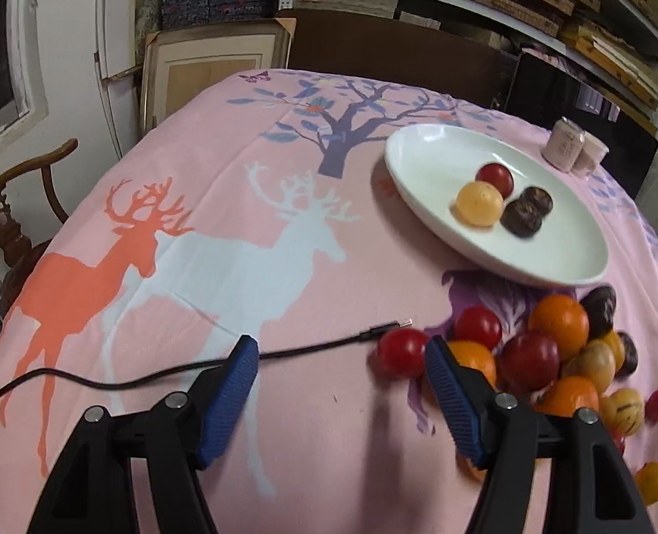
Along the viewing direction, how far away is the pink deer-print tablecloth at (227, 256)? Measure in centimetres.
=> 19.1cm.
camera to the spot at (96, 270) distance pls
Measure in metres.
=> 0.163m.
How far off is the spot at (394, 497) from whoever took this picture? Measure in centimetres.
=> 11.0cm.
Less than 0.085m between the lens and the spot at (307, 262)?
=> No.
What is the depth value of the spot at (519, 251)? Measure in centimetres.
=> 22.5cm.
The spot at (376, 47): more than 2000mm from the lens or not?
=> No.
